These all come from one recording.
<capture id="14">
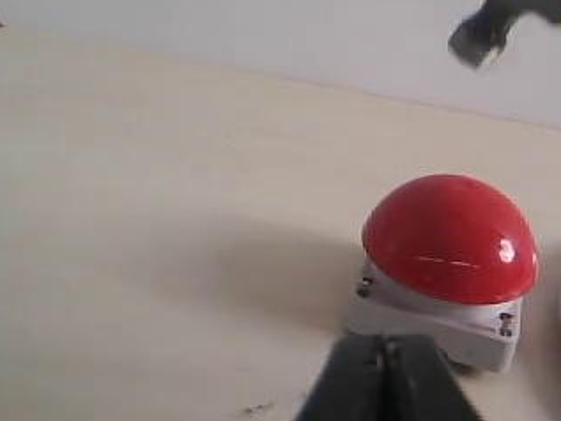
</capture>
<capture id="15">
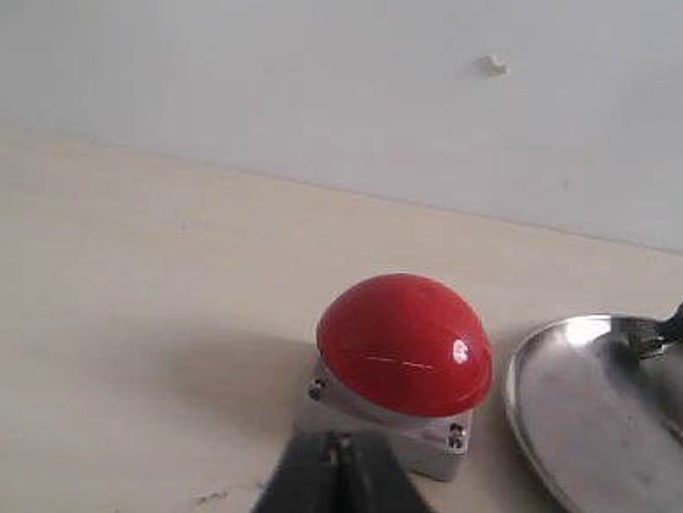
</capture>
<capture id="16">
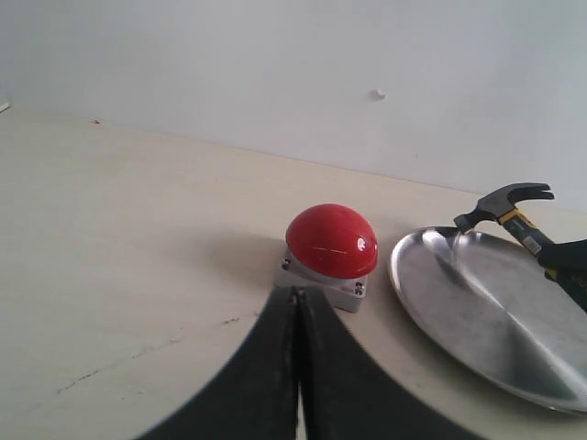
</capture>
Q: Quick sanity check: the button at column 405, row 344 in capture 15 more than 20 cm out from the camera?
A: yep
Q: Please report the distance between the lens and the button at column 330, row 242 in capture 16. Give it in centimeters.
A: 35.9 cm
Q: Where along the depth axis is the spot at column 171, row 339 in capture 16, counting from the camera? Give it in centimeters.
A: 34.5 cm
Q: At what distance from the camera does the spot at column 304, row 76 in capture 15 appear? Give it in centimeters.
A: 63.3 cm
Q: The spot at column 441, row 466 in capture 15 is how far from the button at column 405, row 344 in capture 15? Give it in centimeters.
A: 7.2 cm
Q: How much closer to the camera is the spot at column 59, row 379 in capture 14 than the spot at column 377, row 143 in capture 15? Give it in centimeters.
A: 28.6 cm
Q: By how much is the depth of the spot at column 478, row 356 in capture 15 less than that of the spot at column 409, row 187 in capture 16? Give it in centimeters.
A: 30.9 cm
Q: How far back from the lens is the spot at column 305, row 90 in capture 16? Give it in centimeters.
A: 62.3 cm
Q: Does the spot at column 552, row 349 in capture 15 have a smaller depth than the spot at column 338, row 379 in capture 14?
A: nope
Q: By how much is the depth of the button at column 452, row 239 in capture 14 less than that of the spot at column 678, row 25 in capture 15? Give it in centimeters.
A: 25.6 cm
